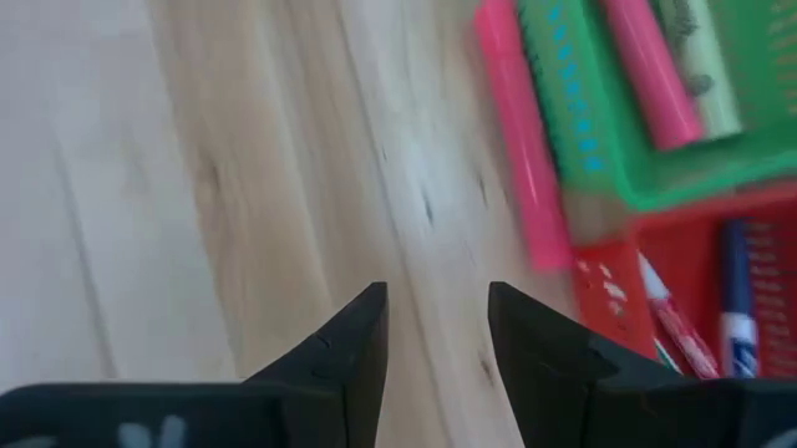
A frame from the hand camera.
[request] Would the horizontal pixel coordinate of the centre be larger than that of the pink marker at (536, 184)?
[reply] no
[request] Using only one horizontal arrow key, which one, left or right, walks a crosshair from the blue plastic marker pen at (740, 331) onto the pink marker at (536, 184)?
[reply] left
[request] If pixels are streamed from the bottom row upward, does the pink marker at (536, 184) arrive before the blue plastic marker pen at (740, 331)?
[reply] no
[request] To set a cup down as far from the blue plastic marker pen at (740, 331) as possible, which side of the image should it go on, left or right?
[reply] left
